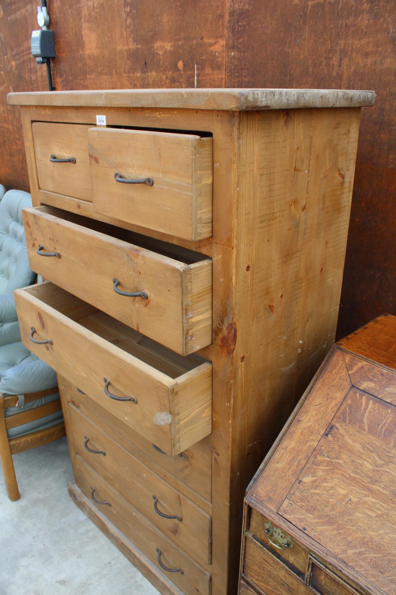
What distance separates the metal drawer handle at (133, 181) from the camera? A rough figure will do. 1.6 m
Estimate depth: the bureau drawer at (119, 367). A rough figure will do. 1.8 m
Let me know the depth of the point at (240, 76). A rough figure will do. 2.2 m
